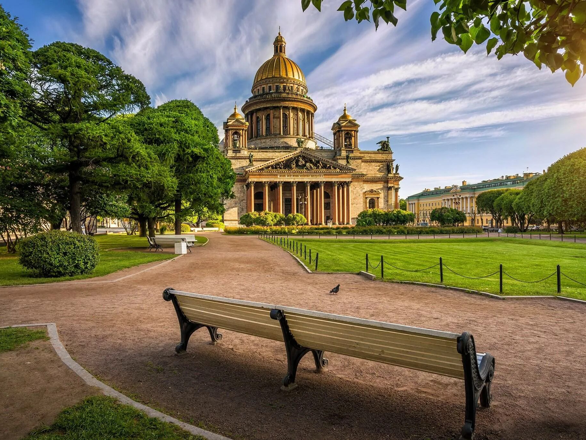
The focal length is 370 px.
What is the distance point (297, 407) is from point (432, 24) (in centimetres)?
475

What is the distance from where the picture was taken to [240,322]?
5394mm

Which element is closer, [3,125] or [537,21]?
[537,21]

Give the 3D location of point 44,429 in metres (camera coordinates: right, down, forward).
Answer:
(-2.51, 2.11, 3.84)

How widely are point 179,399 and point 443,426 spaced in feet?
10.2

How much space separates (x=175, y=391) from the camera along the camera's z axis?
191 inches

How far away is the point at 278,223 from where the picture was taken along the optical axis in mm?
55971

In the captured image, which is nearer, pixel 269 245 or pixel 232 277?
pixel 232 277

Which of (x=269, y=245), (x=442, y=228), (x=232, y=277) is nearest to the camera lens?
(x=232, y=277)

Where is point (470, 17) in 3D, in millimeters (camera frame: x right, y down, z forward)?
(1891, -2145, 3848)

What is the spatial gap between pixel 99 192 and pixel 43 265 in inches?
414

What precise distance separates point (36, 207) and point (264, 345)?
1716 centimetres

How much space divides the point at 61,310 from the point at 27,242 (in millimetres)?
6598

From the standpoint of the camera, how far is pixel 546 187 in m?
47.3

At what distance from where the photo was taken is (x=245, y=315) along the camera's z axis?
5.25 metres

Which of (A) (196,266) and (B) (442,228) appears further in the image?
(B) (442,228)

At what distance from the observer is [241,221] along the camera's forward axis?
54.9 m

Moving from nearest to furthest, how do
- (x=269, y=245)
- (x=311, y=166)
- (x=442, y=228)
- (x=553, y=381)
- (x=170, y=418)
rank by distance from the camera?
(x=170, y=418), (x=553, y=381), (x=269, y=245), (x=442, y=228), (x=311, y=166)

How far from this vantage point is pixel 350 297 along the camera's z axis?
34.7ft

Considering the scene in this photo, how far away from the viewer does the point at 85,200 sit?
76.8 ft

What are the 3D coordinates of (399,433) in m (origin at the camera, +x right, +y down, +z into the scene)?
(1.11, 2.21, 3.79)

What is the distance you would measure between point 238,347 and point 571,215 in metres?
49.5

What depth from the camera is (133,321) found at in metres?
8.11
